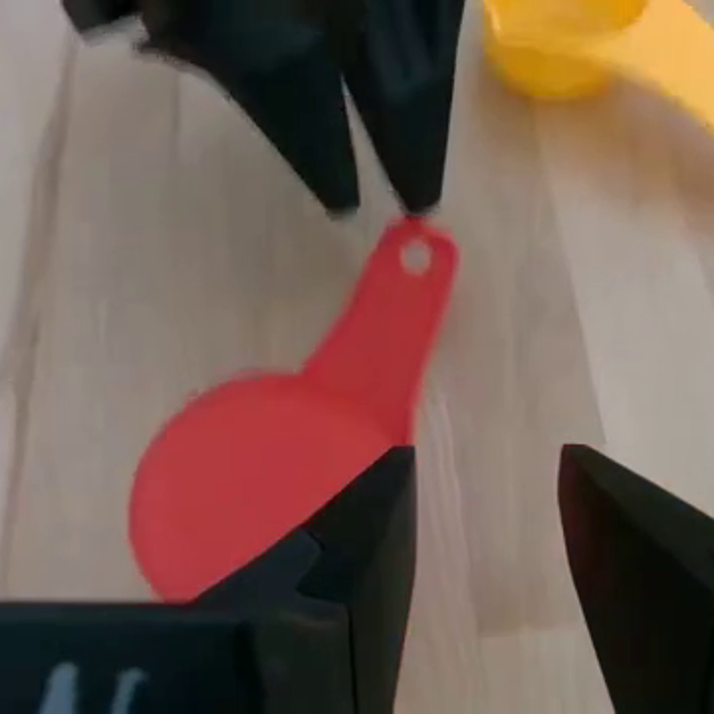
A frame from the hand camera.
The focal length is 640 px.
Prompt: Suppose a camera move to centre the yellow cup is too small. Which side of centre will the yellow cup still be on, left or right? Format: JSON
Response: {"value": "right"}

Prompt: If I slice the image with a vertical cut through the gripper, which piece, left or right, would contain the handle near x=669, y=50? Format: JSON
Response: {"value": "right"}

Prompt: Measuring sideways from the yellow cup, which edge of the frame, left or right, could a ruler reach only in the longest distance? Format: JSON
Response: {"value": "left"}

